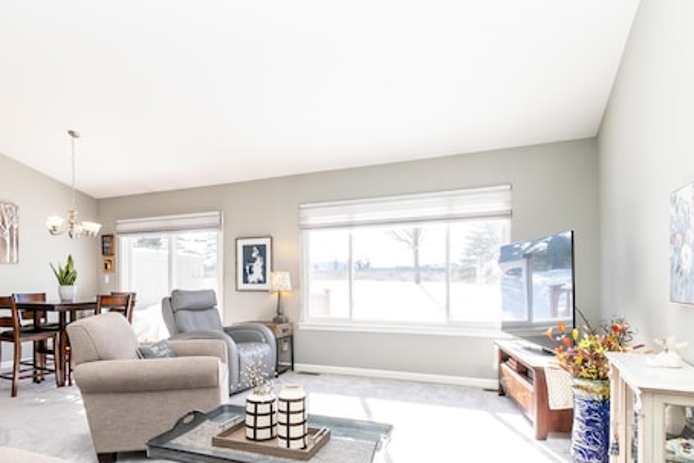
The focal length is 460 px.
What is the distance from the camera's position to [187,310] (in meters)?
4.22

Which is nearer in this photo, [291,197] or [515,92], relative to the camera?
[515,92]

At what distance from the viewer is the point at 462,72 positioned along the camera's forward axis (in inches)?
135

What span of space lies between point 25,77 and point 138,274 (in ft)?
10.4

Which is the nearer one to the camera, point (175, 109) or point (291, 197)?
point (175, 109)

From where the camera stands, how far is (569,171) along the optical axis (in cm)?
433

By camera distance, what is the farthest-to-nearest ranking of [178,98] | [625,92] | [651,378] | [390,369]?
[390,369] → [178,98] → [625,92] → [651,378]

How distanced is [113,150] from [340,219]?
259cm

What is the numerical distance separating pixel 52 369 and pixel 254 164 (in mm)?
3125

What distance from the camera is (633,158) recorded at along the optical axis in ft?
10.2

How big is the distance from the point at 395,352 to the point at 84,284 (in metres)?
4.41

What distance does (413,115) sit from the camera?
4.00 m

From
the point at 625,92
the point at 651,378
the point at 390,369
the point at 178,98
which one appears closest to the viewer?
the point at 651,378

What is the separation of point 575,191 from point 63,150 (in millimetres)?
5290

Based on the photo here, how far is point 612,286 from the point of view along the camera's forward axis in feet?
12.2

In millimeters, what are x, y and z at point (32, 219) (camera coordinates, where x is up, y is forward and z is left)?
(156, 5408, 3961)

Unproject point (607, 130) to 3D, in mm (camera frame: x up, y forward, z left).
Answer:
(768, 3827, -1995)

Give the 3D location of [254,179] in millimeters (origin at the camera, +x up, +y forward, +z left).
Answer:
(618, 5473, 1134)

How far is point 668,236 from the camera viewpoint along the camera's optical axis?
95.9 inches

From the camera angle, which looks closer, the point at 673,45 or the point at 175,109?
the point at 673,45

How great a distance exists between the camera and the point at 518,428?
3228mm

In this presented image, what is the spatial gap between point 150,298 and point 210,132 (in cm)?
292

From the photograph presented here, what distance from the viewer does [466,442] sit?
2.93 metres
